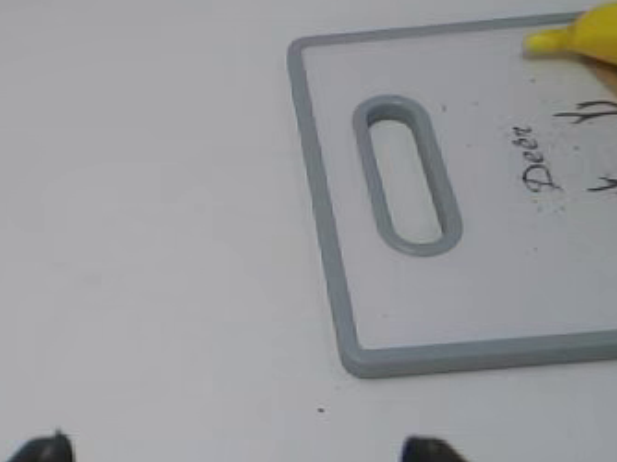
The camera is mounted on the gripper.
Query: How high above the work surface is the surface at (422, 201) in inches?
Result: approximately 0.0 inches
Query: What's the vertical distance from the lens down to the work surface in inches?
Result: approximately 13.3 inches
